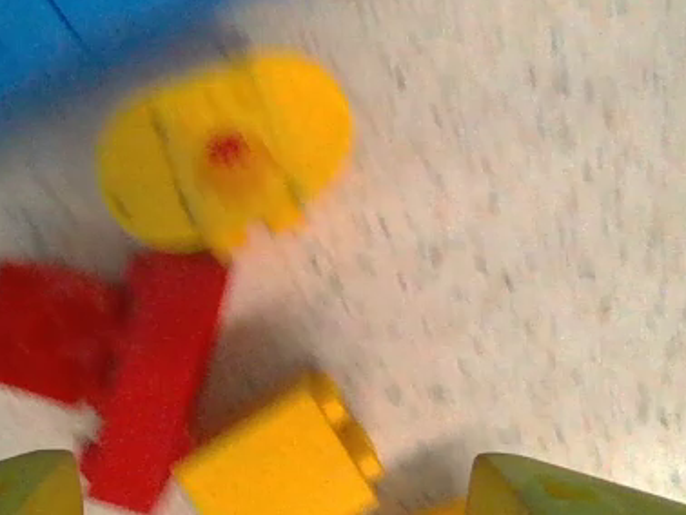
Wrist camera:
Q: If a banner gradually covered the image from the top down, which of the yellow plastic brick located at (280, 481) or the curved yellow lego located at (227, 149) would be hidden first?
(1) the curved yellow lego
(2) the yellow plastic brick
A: 1
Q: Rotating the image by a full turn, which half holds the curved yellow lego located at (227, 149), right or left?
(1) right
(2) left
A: 2
